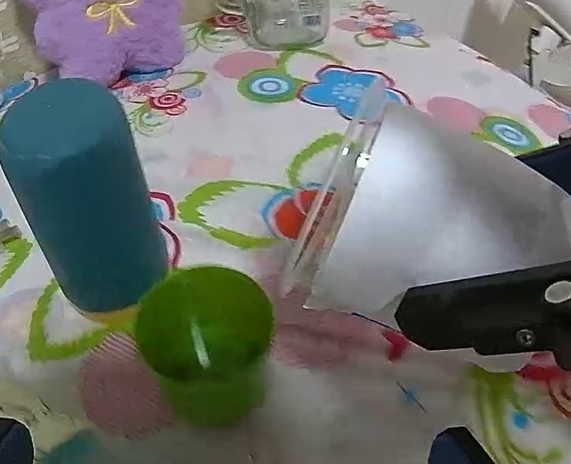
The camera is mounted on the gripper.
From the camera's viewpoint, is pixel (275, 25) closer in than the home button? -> I don't see the home button anywhere in the frame.
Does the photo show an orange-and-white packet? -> Nope
Guess how far the upright green cup is from the lens. Give it in cm. Roughly is fine. -> 20 centimetres
distance from camera to the upside-down teal cup, in cm? Roughly is fine. -> 17 centimetres
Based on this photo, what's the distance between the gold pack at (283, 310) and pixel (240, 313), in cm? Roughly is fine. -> This photo doesn't show any gold pack.
